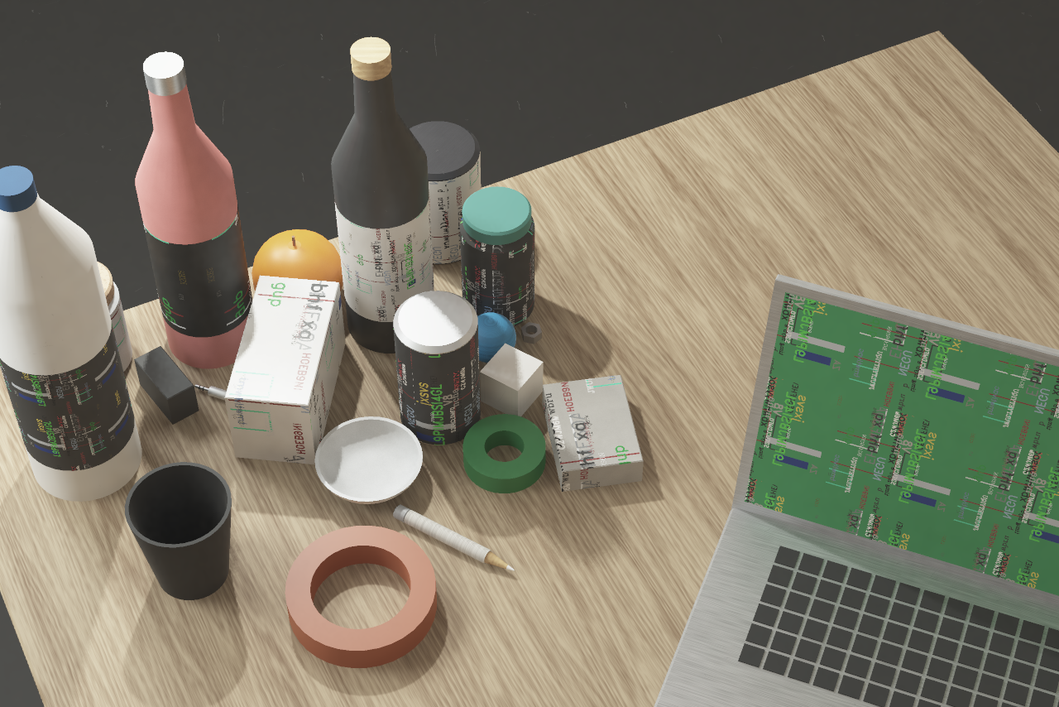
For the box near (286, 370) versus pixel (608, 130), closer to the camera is the box near (286, 370).
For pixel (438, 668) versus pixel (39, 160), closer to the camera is pixel (438, 668).
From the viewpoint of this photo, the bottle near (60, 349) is five feet away.
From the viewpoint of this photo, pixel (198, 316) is five feet away.
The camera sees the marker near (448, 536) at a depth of five feet.
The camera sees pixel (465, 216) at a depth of five feet.
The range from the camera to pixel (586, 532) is five feet.
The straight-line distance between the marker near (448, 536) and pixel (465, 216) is one foot.
